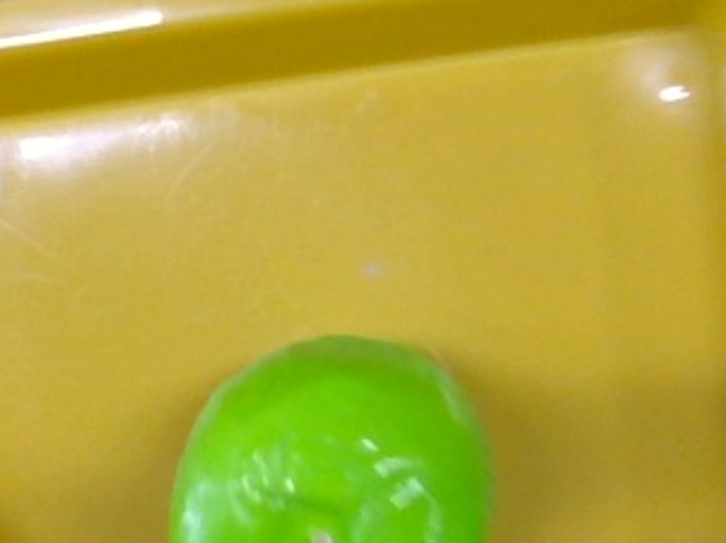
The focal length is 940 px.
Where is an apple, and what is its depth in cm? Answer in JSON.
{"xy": [331, 500], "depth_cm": 19.5}
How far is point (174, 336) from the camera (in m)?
0.256
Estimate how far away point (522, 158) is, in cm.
25.1
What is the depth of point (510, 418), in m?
0.256
